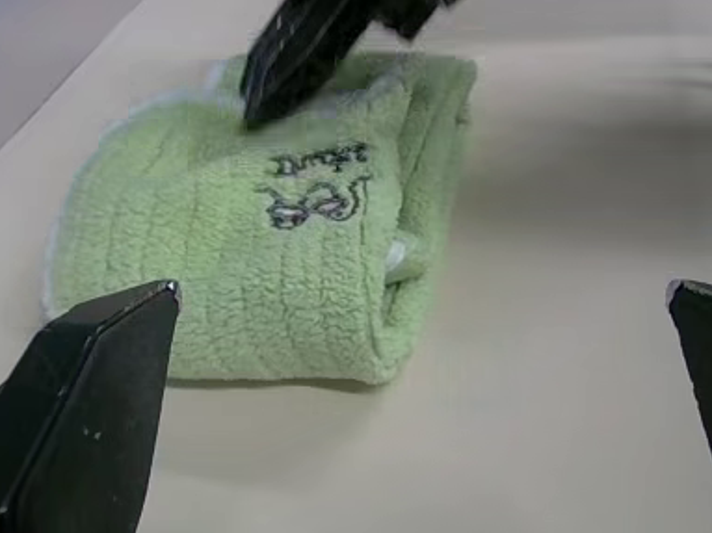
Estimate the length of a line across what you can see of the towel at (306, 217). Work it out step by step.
Actual size ≈ 14.2 cm
Endpoints: (61, 212), (448, 220)
Apparent size = √((448 - 61)² + (220 - 212)²) = 387 px
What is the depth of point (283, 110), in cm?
28.2
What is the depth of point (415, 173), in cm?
28.2
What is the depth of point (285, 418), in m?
0.24
